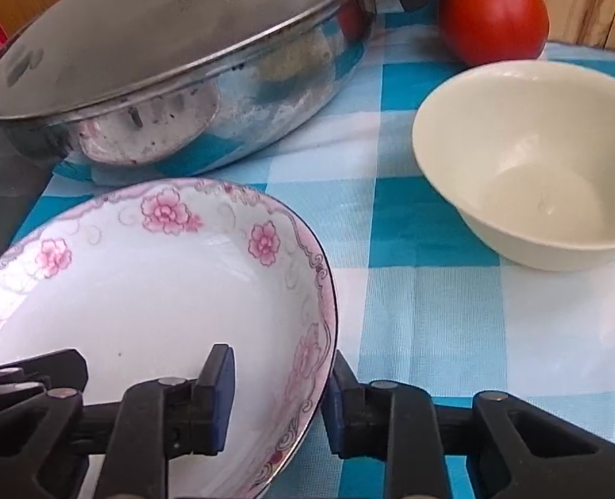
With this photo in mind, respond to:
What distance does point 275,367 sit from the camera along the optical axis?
0.157 metres

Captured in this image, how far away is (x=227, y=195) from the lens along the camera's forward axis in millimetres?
189

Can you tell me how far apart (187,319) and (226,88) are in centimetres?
9.9

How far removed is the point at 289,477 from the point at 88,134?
168 millimetres

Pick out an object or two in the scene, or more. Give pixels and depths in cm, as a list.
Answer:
- desk (572, 334): 16.9 cm

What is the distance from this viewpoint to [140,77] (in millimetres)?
192

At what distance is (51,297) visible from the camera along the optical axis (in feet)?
0.647

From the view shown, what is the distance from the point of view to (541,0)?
0.251 m

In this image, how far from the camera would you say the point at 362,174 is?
24.8 centimetres

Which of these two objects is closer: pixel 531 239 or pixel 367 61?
pixel 531 239

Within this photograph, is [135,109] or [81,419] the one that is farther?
[135,109]

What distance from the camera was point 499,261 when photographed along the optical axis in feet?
0.647

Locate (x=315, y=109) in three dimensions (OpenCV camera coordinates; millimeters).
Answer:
(5, -74, 259)

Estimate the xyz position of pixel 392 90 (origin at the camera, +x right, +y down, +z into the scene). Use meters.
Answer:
(0.052, -0.095, 0.292)

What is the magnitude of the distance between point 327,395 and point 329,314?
0.031 meters

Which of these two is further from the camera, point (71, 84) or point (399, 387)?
point (71, 84)

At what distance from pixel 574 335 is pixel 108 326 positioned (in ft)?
0.586

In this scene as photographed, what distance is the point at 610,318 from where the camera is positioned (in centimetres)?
16.9
